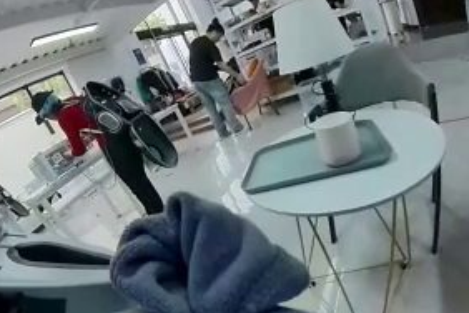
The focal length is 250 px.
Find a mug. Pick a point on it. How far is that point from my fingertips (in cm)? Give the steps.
Where the fingertips would meet: pixel (194, 297), depth ≈ 10.7 cm
Mug: pixel (338, 135), depth ≈ 45.4 cm
Ahead = object depth - fingertip depth = 45.4 - 10.7 = 34.7 cm
Right of the fingertips ≈ 25.6 cm
Down from the fingertips ≈ -13.8 cm
Distance = √(ahead² + right² + down²) = √(34.7² + 25.6² + (-13.8)²) = 45.3 cm
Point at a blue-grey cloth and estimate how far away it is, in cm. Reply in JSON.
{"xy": [200, 290], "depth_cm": 9.3}
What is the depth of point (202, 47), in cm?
287.8
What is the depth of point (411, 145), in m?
0.43
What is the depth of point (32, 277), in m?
0.11
